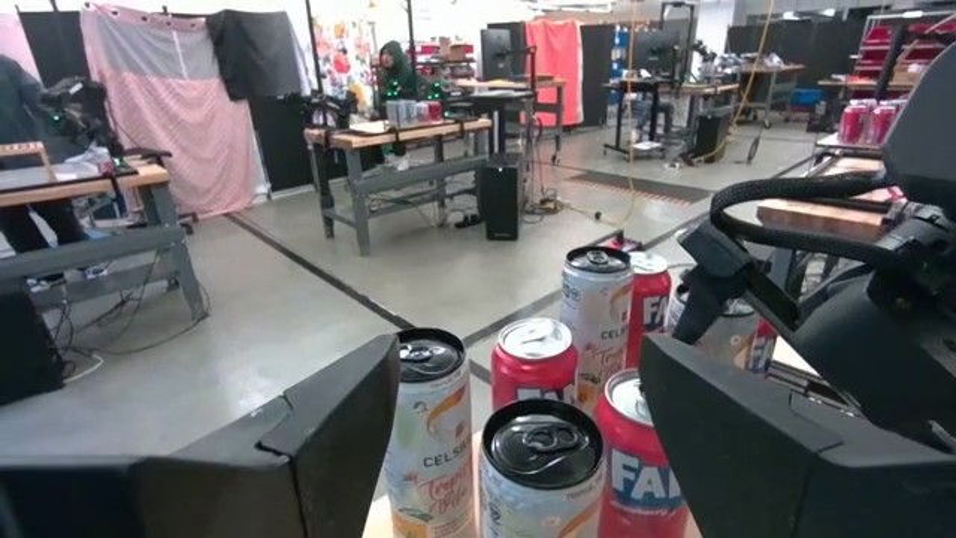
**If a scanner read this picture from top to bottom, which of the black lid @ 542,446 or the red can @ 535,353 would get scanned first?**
the red can

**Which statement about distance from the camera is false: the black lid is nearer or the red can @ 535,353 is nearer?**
the red can is nearer

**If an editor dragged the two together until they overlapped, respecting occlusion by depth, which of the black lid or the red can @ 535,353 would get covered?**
the red can

